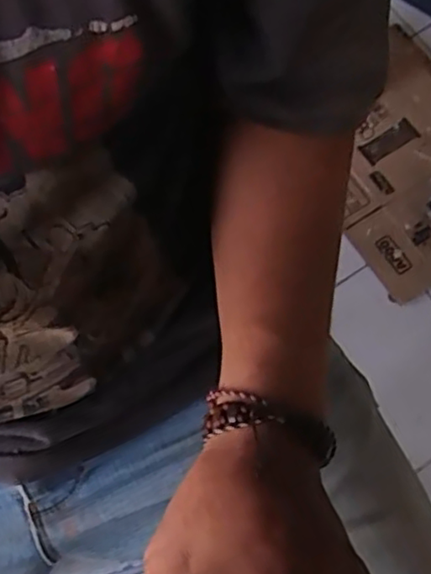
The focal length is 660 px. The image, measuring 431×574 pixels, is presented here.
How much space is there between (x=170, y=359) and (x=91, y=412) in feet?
0.180

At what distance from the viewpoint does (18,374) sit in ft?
1.077

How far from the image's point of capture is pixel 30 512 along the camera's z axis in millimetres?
390

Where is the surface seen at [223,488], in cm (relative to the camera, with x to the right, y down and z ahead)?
(0.3, 8.1, 25.6)

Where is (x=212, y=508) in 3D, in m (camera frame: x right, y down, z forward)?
(-0.001, 0.088, 0.253)

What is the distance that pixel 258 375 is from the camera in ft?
0.936

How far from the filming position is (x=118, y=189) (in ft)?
0.998

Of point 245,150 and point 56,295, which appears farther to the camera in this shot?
point 245,150

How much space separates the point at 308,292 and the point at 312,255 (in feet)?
0.066

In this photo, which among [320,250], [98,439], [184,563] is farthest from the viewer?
[98,439]

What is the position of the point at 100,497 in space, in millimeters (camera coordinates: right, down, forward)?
(-71, 130, 399)

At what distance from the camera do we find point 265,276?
1.015 ft

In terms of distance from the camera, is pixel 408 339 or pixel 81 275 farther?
pixel 408 339

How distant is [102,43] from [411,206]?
94.3 cm

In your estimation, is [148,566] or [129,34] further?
[148,566]

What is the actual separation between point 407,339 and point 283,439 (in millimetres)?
833

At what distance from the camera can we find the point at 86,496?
0.397m

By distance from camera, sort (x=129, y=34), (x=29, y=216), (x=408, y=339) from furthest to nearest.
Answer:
(x=408, y=339), (x=29, y=216), (x=129, y=34)

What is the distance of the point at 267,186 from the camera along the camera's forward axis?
32.7 centimetres

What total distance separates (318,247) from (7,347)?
0.155 metres

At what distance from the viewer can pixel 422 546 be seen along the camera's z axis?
447 millimetres

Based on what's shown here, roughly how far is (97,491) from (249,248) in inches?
7.33

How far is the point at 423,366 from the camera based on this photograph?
3.399ft
